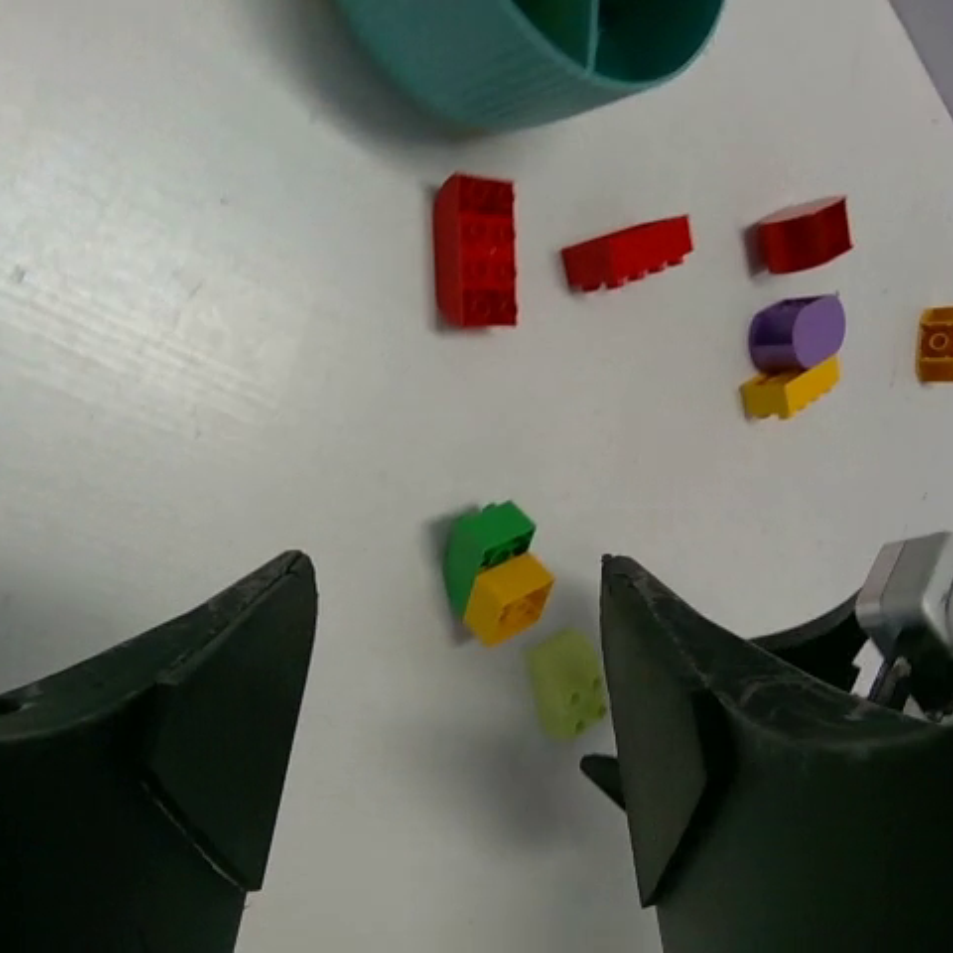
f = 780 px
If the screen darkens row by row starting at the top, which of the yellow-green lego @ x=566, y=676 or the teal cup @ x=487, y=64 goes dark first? the teal cup
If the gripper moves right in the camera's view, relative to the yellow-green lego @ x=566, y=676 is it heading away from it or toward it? toward it
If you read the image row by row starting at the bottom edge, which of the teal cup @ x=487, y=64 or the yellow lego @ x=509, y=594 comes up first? the yellow lego
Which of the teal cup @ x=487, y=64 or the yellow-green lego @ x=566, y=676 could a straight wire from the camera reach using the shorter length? the teal cup
